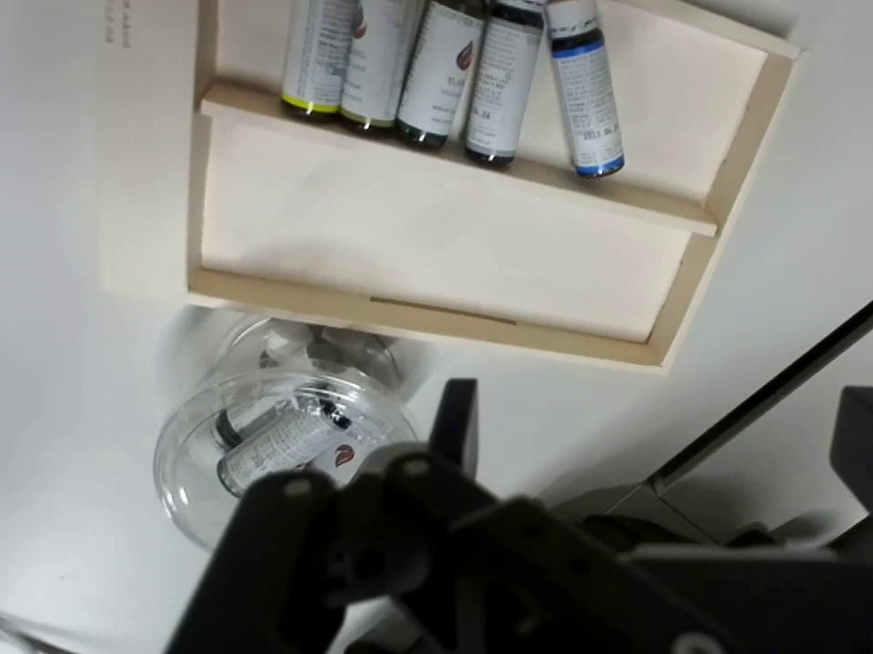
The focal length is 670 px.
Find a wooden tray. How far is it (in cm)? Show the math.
Position in the image: (279, 216)
Edges: (100, 109), (743, 195)
Span in pixels = sqrt((743 - 100)**2 + (195 - 109)**2) = 649 px
Physical span ~ 28.5 cm
Distance from the camera = focal length * physical span / span in pixels = 670 * 28.5 / 649 = 29.4 cm
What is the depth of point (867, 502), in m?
0.15
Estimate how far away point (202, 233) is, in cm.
31.6
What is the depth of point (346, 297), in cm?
34.3
